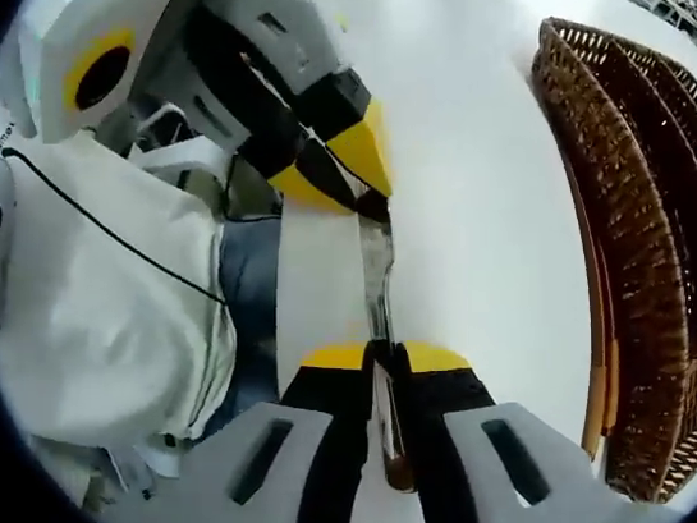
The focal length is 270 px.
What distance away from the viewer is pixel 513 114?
0.14 m

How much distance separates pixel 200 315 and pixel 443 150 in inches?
12.76

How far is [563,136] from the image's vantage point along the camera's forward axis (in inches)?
4.92

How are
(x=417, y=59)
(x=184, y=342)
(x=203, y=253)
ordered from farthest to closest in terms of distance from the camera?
(x=203, y=253) → (x=184, y=342) → (x=417, y=59)

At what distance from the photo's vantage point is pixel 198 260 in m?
0.33

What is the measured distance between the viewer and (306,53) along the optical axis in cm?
7.2

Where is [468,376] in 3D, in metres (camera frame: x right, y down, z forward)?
(0.037, 0.038, 0.075)

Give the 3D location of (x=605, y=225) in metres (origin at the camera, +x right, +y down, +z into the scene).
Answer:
(0.144, -0.015, 0.101)

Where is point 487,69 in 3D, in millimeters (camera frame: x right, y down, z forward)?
(109, -152, 156)

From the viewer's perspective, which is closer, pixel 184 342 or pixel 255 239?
pixel 184 342

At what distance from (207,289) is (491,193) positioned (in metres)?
0.34

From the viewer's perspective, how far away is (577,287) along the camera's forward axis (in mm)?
106

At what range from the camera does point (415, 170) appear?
0.15 metres

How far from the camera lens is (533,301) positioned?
0.11 m

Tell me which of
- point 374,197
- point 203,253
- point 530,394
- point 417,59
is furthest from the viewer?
point 203,253

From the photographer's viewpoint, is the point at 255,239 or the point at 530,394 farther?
the point at 255,239

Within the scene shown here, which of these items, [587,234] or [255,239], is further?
[255,239]

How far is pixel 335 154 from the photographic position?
0.352ft

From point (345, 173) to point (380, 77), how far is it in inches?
3.85

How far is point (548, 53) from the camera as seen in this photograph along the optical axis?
108mm

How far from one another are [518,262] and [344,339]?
0.10 m

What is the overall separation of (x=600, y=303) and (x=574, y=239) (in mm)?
40

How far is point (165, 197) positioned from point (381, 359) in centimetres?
33.8
